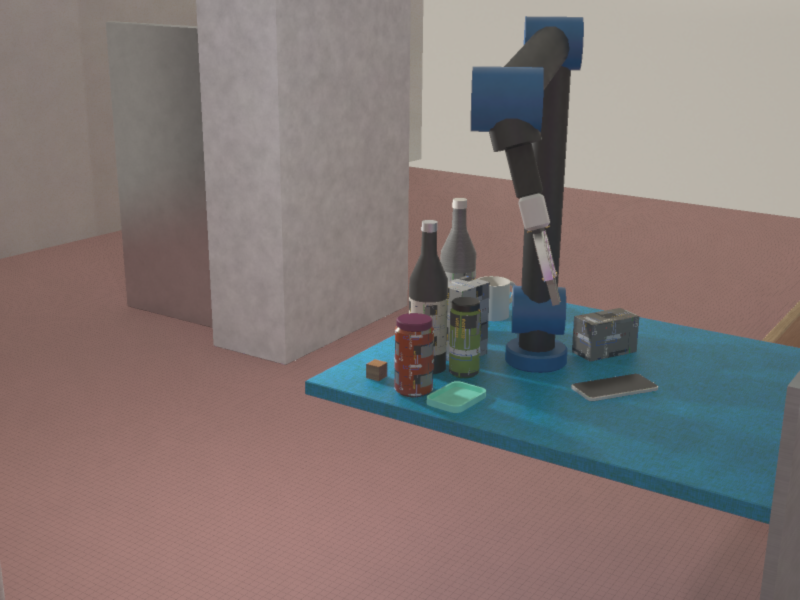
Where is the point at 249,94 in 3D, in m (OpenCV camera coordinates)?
(-0.515, -0.703, 3.635)

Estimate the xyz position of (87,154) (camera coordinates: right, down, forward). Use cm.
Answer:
(-160.2, -74.6, 545.0)

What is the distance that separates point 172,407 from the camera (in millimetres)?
3511

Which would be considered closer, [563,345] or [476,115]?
[476,115]

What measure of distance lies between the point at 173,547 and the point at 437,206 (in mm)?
3880

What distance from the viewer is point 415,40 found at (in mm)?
7396

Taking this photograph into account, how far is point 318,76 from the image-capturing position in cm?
373.3

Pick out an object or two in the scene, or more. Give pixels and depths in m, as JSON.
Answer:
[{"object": "jar", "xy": [464, 337], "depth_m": 2.050}, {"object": "tray", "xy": [456, 397], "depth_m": 1.987}]

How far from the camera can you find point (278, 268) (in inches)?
148.39

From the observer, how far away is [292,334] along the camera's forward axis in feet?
12.706

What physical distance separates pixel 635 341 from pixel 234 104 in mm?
1967

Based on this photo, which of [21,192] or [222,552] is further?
[21,192]

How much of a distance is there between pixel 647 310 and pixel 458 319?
2628mm

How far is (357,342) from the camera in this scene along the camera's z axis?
410.6 centimetres

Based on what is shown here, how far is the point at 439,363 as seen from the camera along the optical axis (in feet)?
6.895

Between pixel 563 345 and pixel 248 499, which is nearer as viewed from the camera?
pixel 563 345

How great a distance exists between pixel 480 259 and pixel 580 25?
131.48 inches

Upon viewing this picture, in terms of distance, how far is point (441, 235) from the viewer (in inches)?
222.77
